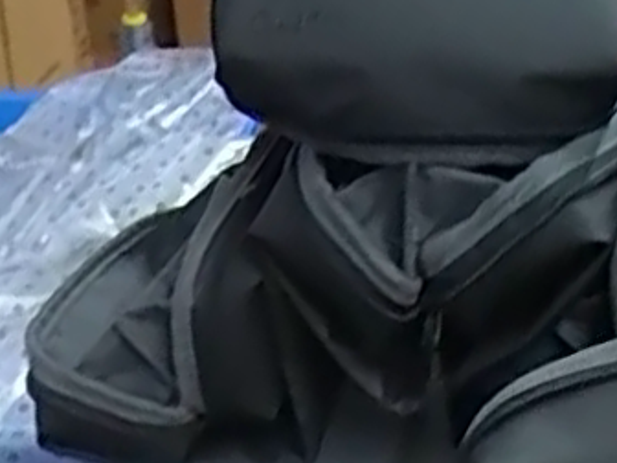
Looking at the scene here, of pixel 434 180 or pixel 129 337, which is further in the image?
pixel 129 337

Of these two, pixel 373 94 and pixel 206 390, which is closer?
pixel 373 94

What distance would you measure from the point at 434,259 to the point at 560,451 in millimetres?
136

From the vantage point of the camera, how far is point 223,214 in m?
0.529

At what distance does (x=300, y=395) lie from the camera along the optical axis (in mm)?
510

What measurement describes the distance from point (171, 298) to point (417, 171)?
0.120 meters

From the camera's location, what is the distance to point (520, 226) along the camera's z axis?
0.441 meters

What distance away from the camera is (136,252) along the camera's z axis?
676mm

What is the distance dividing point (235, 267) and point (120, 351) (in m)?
0.069

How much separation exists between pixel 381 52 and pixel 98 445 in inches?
8.59

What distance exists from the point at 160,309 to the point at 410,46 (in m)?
0.155

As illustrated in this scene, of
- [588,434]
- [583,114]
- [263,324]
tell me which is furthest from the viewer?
[263,324]

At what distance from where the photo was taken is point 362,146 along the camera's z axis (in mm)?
455

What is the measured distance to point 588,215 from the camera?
43.6cm

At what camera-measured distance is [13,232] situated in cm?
164.7

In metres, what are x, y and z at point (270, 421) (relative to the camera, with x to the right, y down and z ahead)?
(-0.016, 0.081, 0.520)

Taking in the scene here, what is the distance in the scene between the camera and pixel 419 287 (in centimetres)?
46.6

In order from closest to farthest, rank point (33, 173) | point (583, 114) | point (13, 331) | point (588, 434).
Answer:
point (588, 434) → point (583, 114) → point (13, 331) → point (33, 173)

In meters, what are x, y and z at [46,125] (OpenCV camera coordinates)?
(-0.422, -0.170, 1.942)

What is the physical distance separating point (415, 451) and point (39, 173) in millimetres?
1396

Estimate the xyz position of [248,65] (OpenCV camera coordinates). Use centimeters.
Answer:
(-2.3, -6.5, 46.5)

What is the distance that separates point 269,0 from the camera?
47.2cm

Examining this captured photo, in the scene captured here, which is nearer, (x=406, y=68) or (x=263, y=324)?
(x=406, y=68)
